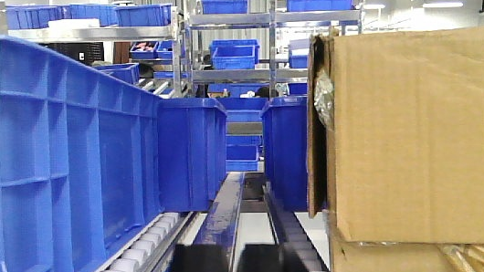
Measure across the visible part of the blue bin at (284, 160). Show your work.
Physical size ~ 16.2 cm
Edges: (284, 98), (284, 206)
Size in pixels = 206 - 98 = 108 px
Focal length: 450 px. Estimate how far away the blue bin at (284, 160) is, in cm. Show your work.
Depth = focal length * physical size / size in pixels = 450 * 16.2 / 108 = 67.5 cm
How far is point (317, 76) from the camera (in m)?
0.381
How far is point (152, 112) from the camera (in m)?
0.630
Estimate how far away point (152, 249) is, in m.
0.506
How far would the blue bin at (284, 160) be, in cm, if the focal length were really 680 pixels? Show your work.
Depth = focal length * physical size / size in pixels = 680 * 16.2 / 108 = 102.0 cm
